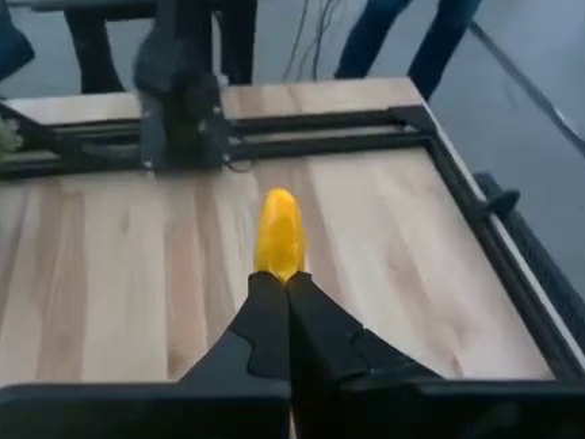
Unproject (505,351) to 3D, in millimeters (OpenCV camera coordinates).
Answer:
(229, 144, 509)

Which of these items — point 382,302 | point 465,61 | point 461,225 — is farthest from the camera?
point 465,61

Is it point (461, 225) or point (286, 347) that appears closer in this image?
point (286, 347)

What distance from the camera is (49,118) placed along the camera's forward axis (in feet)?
2.091

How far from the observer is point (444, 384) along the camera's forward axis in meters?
0.038

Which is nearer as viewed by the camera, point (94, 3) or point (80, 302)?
point (80, 302)

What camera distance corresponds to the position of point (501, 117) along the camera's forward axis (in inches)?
90.76

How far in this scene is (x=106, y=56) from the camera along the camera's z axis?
880 mm

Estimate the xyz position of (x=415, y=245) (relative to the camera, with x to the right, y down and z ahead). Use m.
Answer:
(0.153, 0.034, 0.583)

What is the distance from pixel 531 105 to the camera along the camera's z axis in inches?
94.36

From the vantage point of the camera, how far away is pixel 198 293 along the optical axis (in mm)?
499

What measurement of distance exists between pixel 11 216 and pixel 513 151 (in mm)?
2149

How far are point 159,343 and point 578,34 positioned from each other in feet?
10.963

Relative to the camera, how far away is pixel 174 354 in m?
0.452

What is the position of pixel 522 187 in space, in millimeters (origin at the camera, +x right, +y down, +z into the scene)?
(974, -137, 2009)

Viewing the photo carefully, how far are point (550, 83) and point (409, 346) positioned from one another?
8.363 ft

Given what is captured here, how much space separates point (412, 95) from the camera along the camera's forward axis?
30.16 inches

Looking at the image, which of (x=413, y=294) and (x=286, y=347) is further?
(x=413, y=294)

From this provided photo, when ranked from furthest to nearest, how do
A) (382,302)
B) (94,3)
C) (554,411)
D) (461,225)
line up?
(94,3)
(461,225)
(382,302)
(554,411)

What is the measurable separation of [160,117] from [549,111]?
7.714 feet

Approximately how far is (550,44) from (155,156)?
2.967 m

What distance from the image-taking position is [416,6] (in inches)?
115.83

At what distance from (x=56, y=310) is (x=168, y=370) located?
0.147 meters
